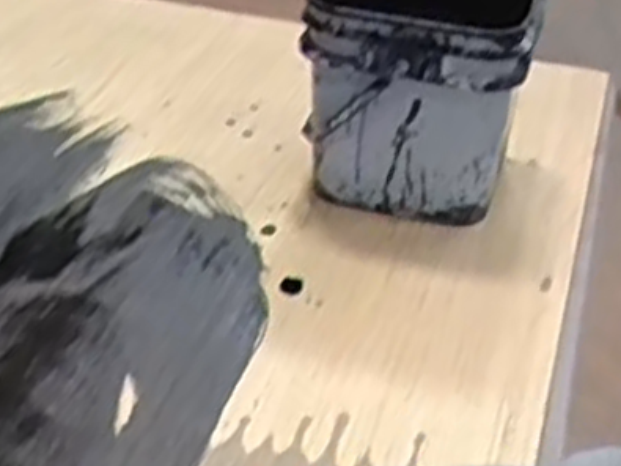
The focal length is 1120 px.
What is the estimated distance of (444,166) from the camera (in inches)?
39.98

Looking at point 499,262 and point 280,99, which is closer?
point 499,262

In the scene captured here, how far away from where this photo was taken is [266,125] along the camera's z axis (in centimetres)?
116.9

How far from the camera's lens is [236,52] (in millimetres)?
1314

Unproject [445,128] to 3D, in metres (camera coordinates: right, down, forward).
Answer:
(0.120, -0.093, 0.991)

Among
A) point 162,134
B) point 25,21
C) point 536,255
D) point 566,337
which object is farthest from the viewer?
point 25,21

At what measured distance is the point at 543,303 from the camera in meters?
0.948

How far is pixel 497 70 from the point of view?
953mm

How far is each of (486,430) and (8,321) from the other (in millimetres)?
387

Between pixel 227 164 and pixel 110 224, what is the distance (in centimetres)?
15.7

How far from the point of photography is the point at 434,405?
2.738 feet

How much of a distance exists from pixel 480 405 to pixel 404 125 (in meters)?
0.282

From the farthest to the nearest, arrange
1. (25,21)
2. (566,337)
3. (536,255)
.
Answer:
(25,21)
(536,255)
(566,337)

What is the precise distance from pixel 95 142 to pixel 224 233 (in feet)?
0.682

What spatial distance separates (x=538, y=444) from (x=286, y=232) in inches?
12.79

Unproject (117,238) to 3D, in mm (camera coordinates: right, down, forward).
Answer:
(-172, 5, 1005)

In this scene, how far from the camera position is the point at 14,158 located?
1.094m

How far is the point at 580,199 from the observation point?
1100 mm

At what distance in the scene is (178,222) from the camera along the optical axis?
1033mm

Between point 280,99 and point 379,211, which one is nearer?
point 379,211

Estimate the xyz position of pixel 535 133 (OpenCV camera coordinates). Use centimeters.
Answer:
(23.2, -10.3, 114.6)

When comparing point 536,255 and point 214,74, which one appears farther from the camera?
point 214,74

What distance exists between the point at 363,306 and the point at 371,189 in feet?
0.501
